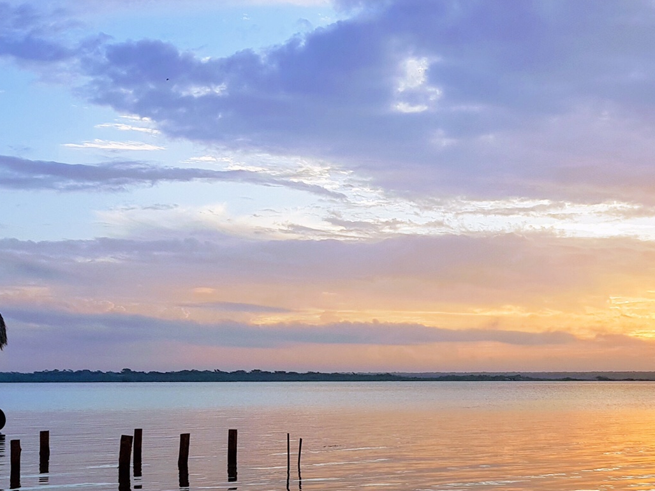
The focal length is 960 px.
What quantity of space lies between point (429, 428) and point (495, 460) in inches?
943

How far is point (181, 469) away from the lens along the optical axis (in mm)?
32455

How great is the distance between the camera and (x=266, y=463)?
37829 millimetres

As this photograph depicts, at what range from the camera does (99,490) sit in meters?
29.0

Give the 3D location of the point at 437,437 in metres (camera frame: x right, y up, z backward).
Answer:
(6.06, -10.61, -51.84)

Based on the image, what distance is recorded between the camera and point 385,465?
36.5m

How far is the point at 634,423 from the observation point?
66339mm

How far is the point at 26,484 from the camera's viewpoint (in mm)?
30734

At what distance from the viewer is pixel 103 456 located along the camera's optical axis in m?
42.1

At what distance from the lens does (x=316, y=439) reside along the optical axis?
51869mm

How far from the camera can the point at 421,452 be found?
42047 mm

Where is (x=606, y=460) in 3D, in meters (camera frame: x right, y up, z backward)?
(11.25, -8.66, -37.18)

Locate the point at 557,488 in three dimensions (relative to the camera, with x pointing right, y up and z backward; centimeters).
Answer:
(685, -726, -2758)
